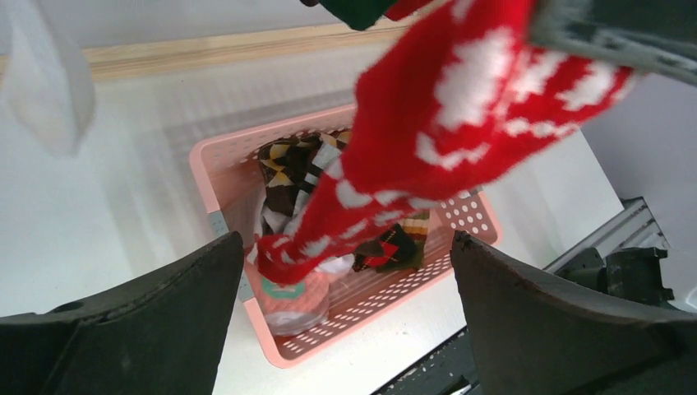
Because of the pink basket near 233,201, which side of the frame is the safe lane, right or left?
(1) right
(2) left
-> 1
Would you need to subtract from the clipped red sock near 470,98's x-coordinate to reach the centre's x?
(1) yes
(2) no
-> 1
